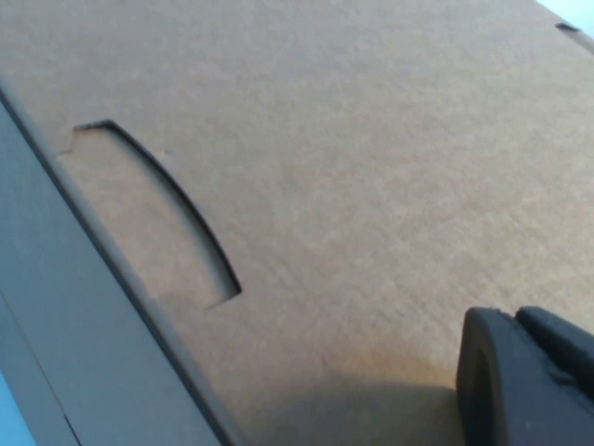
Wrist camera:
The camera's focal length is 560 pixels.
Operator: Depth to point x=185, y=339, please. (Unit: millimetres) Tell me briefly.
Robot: Estimated at 111 mm.
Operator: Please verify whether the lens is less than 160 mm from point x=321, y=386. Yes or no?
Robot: yes
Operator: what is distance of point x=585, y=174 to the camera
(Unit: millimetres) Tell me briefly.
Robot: I'd estimate 180 mm.
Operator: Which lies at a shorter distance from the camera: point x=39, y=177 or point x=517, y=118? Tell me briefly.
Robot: The closer one is point x=39, y=177.
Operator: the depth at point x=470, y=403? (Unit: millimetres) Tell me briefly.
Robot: It's about 109 mm away.
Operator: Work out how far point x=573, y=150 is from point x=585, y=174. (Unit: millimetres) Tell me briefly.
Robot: Around 13 mm.
